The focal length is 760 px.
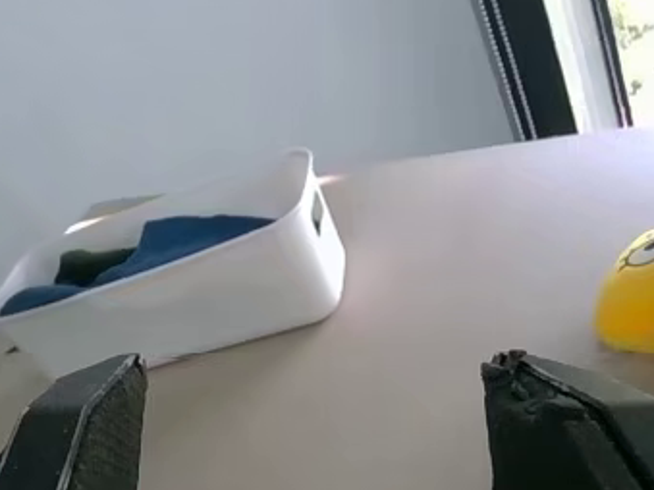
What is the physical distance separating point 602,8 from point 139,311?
541mm

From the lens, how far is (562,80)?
68.7cm

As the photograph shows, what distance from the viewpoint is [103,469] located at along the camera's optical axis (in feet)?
0.245

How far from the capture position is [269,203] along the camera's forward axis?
0.514 metres

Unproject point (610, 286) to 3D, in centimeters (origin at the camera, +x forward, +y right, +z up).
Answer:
(37.6, 13.3, -2.1)

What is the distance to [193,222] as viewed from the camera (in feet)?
1.743

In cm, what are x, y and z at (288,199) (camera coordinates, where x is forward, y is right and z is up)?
(50.7, -2.6, 2.9)

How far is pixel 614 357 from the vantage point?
1.233 ft

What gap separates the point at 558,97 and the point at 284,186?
0.306 m

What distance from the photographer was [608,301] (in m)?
0.374

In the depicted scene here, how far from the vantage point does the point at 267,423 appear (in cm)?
44.5

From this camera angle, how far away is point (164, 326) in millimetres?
488

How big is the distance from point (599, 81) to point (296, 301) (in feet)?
1.384

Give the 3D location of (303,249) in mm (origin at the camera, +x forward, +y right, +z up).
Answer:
(471, -15, -4)

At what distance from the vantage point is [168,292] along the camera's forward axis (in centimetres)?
46.8

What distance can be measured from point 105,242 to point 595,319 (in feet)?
1.126
